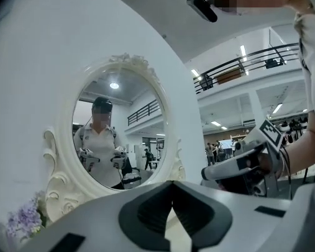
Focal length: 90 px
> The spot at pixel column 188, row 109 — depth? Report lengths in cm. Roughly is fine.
80 centimeters
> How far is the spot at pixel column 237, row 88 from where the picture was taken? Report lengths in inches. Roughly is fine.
76 inches
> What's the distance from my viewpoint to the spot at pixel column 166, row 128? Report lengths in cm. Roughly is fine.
56 centimeters
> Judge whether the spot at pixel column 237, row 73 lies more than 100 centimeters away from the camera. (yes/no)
Yes
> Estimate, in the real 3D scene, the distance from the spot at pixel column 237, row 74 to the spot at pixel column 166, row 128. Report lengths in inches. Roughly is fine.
129 inches
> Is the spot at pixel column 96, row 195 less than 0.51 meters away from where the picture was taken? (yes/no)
Yes
